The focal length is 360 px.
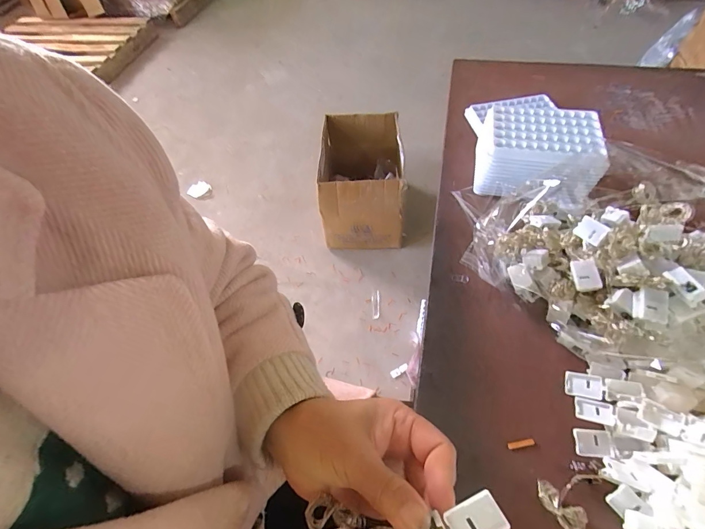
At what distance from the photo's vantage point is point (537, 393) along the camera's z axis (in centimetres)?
33.1

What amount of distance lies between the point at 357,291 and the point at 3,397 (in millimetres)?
1079

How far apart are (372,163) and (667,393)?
1.295m

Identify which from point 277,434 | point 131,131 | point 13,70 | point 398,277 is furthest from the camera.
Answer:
point 398,277

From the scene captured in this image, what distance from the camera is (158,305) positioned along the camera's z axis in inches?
8.45

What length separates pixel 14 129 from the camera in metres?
0.179

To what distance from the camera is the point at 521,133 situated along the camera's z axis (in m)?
0.434

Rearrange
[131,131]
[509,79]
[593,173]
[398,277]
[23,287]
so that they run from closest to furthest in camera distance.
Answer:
[23,287] → [131,131] → [593,173] → [509,79] → [398,277]

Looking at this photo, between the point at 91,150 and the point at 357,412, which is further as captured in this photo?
the point at 357,412

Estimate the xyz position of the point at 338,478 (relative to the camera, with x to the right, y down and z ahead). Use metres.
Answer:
(-0.008, 0.126, 0.214)

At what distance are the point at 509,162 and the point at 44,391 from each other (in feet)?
1.467

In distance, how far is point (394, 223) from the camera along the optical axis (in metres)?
1.188

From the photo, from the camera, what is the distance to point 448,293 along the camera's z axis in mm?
394

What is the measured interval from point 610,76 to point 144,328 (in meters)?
0.753

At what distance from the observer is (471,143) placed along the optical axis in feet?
1.750

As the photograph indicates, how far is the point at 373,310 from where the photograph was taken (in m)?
1.187

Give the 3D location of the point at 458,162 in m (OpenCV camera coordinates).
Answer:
(0.147, -0.142, 0.506)

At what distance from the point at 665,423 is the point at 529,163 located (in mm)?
276

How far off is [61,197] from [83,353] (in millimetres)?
84

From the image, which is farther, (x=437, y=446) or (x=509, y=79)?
(x=509, y=79)

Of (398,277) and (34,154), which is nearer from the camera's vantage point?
(34,154)

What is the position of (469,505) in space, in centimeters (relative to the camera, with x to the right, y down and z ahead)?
(5.9, 12.2, 18.4)

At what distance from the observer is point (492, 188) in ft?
1.486
